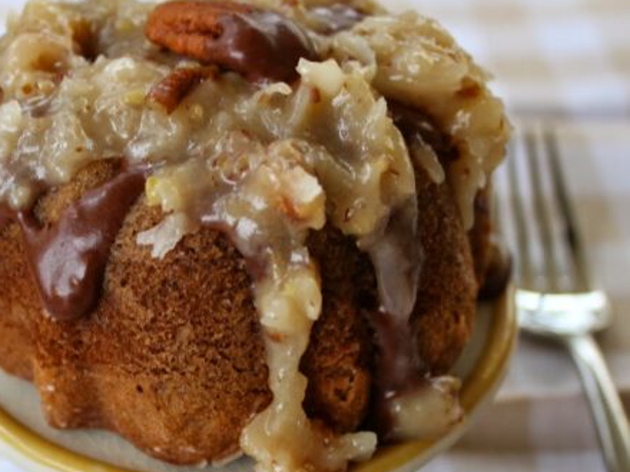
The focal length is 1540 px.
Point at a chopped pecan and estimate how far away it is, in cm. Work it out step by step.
Position in the image: (231, 36)
Edge pixels: (149, 17), (315, 56)
Span in pixels = sqrt((315 - 149)^2 + (56 - 17)^2) = 171 px
Real span ≈ 3.0 cm
Depth = focal length * real span / span in pixels = 1540 * 3.0 / 171 = 27.0 cm
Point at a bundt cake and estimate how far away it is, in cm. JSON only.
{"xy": [228, 223], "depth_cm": 26.0}
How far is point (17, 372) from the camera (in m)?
0.30
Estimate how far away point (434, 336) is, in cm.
28.6
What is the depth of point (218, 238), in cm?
26.3
